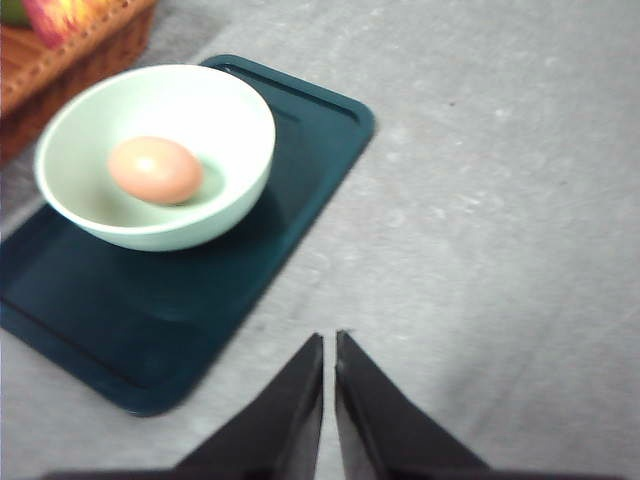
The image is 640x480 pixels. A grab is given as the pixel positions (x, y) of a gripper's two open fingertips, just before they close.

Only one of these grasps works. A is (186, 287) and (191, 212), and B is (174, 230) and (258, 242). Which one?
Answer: A

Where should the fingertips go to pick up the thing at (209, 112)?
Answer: [[175, 160], [290, 164]]

